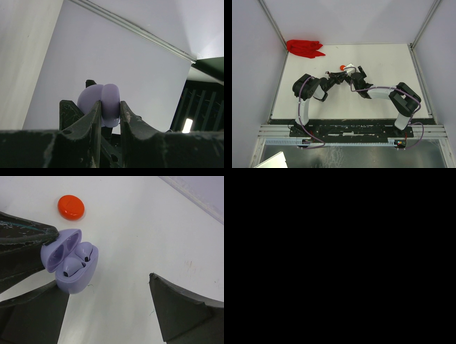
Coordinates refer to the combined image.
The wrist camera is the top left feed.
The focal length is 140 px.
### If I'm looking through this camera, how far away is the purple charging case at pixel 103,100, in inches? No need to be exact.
The camera is 6 in from the purple charging case at pixel 103,100.

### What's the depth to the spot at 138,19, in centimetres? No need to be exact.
Somewhere near 75 cm.

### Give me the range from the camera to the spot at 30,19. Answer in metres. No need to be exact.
Looks like 0.24 m.

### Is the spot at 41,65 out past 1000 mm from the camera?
nope

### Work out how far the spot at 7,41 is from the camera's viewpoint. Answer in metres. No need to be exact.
Roughly 0.18 m.

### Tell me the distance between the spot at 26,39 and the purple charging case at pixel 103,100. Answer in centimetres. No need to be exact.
21 cm or so.

